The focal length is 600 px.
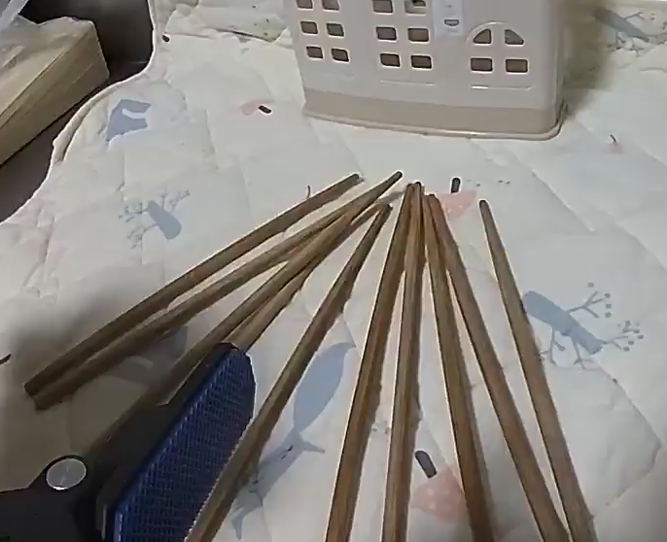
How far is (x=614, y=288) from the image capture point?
0.878ft

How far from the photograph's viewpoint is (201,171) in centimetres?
41.6

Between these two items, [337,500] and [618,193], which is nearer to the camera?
[337,500]

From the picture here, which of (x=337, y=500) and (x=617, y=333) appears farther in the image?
(x=617, y=333)

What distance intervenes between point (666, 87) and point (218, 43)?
396 millimetres

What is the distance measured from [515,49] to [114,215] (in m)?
0.289

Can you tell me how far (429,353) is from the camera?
268mm

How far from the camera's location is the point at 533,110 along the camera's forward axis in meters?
0.357

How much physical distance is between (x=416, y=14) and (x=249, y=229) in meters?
0.166

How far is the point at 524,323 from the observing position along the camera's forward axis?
0.264 metres

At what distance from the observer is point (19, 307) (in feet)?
1.142

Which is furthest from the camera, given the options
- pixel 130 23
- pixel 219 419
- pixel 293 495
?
pixel 130 23

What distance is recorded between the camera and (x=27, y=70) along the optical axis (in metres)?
0.529

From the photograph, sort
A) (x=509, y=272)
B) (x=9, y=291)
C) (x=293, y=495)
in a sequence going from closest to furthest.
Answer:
1. (x=293, y=495)
2. (x=509, y=272)
3. (x=9, y=291)

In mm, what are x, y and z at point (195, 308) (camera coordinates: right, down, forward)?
(-75, 21, 319)

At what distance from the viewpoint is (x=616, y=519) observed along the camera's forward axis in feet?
0.621

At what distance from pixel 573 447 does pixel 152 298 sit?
0.756ft

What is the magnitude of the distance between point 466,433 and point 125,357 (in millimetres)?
179

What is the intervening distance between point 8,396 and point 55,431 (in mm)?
47

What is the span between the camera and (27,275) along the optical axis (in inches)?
14.55

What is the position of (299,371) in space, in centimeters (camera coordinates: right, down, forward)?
(-1.7, 4.6, 27.5)

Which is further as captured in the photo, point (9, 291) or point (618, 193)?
point (9, 291)

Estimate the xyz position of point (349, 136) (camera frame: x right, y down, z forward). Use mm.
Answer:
(10, -94, 415)
